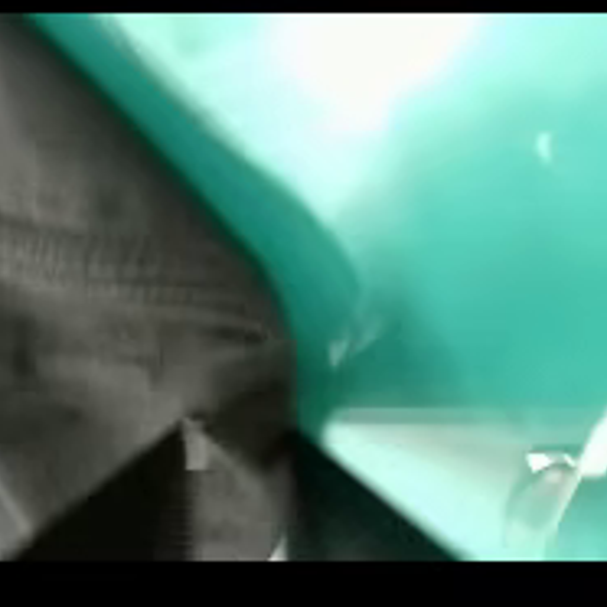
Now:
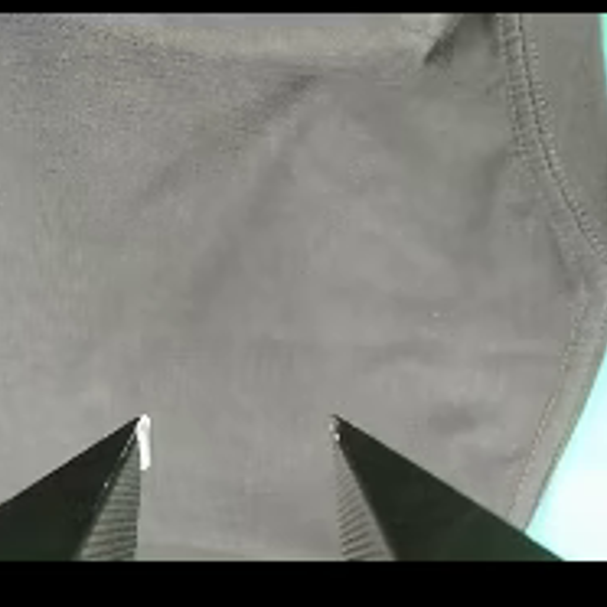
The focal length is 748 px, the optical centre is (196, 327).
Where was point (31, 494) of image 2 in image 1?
on the gripper
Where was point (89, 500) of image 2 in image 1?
on the gripper
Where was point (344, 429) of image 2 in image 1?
on the gripper
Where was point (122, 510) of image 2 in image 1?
on the gripper
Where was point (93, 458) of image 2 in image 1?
on the gripper
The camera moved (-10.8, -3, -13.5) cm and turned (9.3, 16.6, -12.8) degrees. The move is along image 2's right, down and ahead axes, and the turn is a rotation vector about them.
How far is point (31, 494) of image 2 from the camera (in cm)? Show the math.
In image 1: it moves with the camera, so can't triangulate
Depth by eye ≈ 12.7 cm
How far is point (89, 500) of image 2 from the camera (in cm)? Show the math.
In image 1: it moves with the camera, so can't triangulate
Depth by eye ≈ 12.6 cm
